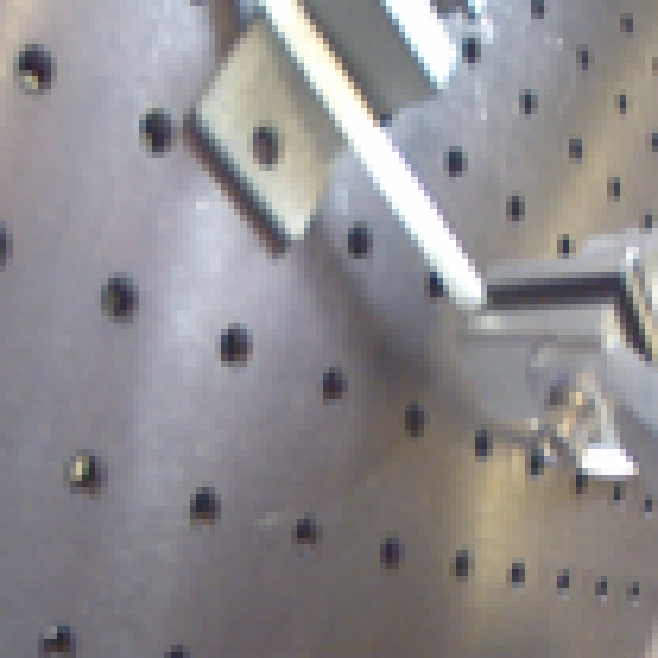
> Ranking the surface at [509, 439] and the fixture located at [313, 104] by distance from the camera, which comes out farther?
The surface at [509, 439]
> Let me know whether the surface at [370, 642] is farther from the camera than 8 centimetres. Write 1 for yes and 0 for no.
1
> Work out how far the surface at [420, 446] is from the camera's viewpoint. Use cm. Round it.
About 16 centimetres
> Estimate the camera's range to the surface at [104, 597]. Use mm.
About 116 millimetres
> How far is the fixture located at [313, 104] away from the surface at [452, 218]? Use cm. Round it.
About 5 centimetres
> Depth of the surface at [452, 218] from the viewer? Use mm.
About 166 millimetres
